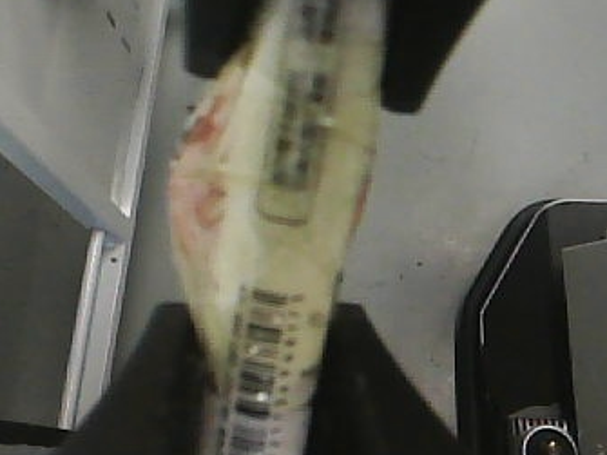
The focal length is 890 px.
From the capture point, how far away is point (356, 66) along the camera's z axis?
0.292ft

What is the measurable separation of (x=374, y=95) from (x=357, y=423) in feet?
0.107

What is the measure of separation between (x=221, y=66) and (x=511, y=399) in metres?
0.864

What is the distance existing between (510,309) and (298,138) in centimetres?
88.7

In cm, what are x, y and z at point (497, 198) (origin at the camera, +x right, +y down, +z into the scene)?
(23.4, -3.6, 109.8)

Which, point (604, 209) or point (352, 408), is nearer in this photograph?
point (352, 408)

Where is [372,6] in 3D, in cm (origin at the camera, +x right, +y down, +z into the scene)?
(0.7, -2.2, 8.7)

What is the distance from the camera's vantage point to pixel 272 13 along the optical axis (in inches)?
3.47

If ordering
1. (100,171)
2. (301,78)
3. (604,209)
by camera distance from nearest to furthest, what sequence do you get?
(301,78) → (100,171) → (604,209)

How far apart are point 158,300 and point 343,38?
3.395ft

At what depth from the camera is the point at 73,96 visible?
0.549 meters

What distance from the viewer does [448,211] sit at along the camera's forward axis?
1.098 m

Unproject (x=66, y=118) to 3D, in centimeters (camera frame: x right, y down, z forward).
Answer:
(-14.5, -6.6, 53.8)

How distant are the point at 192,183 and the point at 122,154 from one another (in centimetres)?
59.3

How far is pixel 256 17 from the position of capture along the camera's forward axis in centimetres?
9.0

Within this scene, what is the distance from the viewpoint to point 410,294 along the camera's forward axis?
3.519 feet

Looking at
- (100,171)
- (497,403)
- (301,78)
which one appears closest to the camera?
(301,78)

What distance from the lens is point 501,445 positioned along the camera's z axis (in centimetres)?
89.0

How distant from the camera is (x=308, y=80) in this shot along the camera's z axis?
0.088 m

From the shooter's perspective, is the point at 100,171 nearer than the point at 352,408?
No

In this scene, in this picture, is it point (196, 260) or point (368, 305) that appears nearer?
point (196, 260)

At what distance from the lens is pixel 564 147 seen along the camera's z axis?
3.645 ft

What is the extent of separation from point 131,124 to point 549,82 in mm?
636
